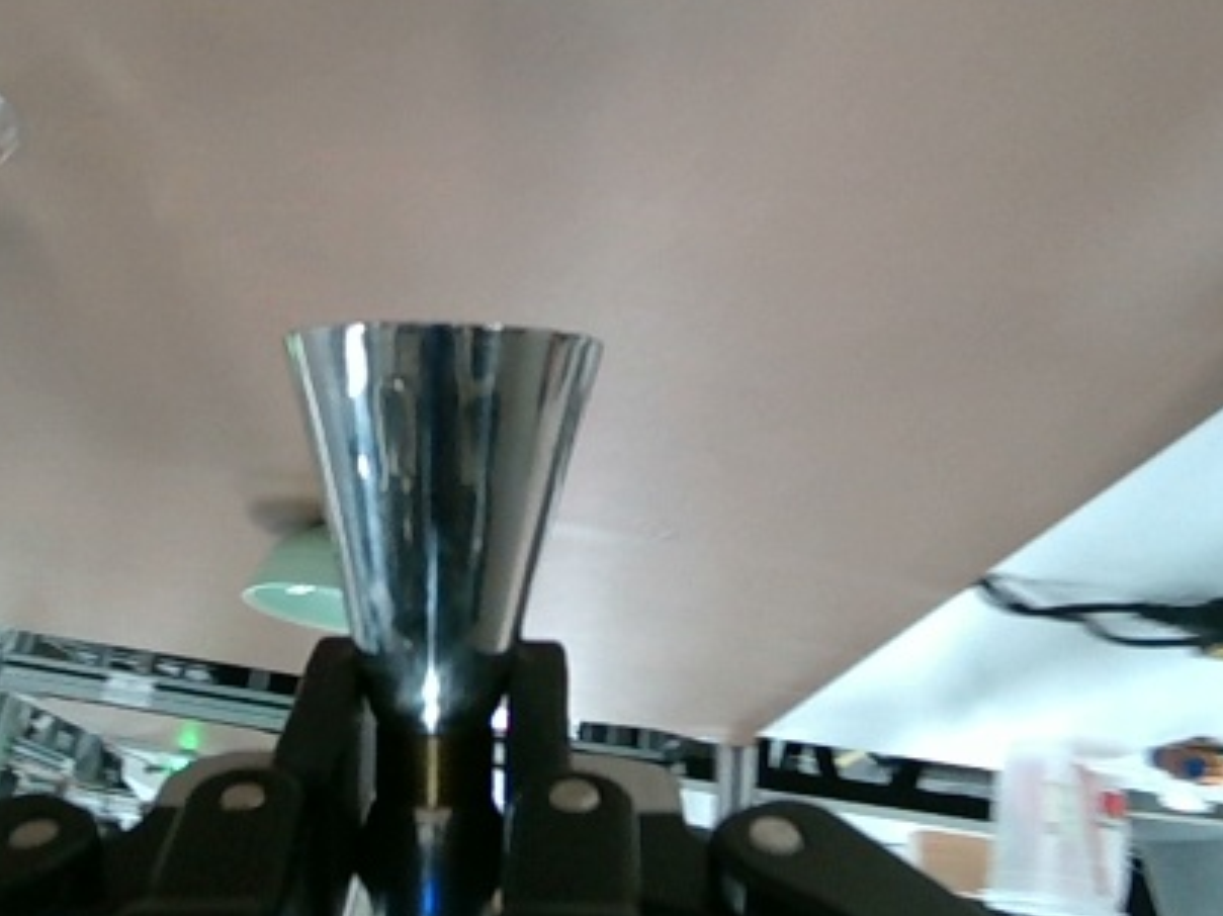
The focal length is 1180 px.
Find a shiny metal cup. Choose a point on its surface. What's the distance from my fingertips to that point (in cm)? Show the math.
Where the fingertips would meet: pixel (436, 754), depth ≈ 16.4 cm
Shiny metal cup: pixel (444, 426), depth ≈ 13.5 cm
Ahead = object depth - fingertip depth = 13.5 - 16.4 = -2.9 cm
Right of the fingertips ≈ 0.3 cm
Down from the fingertips ≈ -4.9 cm
Straight-line distance = √(ahead² + right² + down²) = √((-2.9)² + 0.3² + (-4.9)²) = 5.7 cm
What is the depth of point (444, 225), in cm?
47.2
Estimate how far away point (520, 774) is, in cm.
12.6
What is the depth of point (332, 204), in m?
0.469
